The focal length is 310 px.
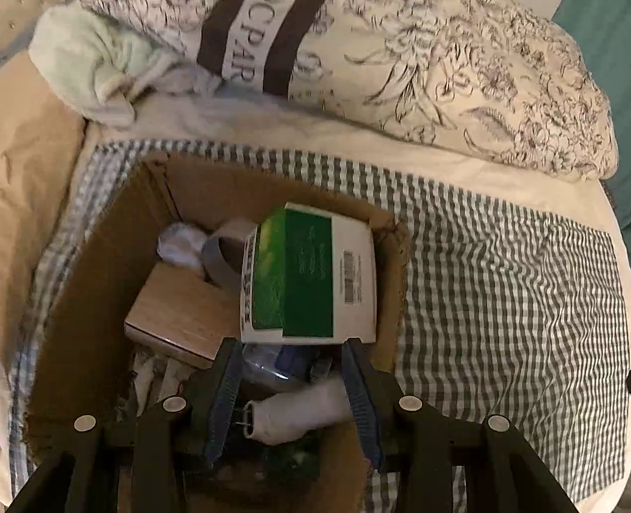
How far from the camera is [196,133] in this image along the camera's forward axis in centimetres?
41.1

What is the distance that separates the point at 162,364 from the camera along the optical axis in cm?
23.0

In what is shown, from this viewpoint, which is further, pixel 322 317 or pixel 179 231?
pixel 179 231

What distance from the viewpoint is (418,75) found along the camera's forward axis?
365 millimetres

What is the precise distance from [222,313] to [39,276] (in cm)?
27.4

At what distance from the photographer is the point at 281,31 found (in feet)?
1.025

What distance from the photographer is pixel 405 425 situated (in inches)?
2.75

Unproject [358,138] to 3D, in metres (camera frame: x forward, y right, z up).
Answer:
(0.450, 0.069, 0.183)

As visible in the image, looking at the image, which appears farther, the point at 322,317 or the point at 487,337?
the point at 487,337

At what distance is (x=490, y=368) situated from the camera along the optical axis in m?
0.331

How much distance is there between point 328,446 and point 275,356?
8.8cm

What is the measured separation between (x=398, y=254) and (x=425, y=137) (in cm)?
32.7

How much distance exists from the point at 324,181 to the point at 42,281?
396mm

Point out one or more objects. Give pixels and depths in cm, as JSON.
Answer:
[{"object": "green-and-white carton", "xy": [307, 276], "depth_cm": 19.6}, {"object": "tan flat box", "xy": [183, 311], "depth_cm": 23.3}, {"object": "white tube", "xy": [302, 413], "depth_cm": 20.3}, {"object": "tape roll", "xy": [222, 255], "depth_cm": 27.0}, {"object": "mint towel", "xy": [87, 61], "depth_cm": 29.8}, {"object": "open cardboard box", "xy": [102, 276], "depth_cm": 19.9}]

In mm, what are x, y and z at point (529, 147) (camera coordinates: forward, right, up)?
(477, 434, 218)

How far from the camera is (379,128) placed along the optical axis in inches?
17.77

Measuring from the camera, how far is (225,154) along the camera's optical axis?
39.5 cm

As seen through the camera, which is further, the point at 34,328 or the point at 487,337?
the point at 487,337
